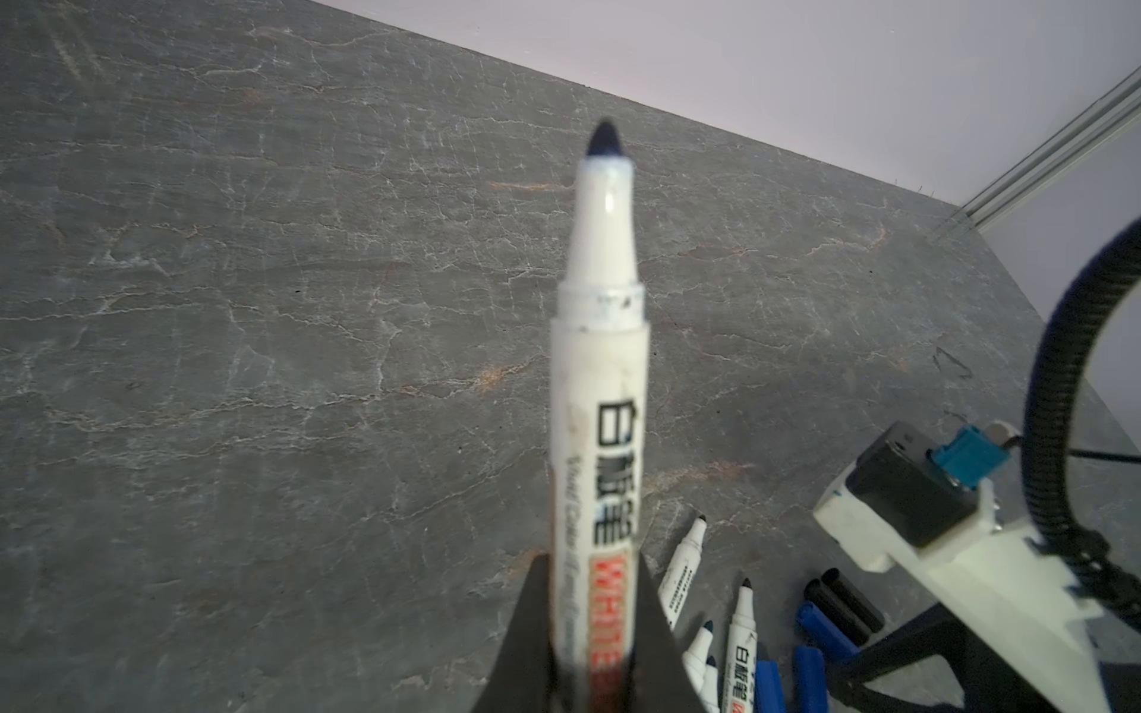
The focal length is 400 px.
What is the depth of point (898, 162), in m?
0.568
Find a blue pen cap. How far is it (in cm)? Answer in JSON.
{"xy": [838, 647], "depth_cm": 22.0}
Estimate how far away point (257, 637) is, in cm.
16.4
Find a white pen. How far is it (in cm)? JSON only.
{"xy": [599, 330], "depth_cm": 5.0}
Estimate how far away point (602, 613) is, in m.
0.059
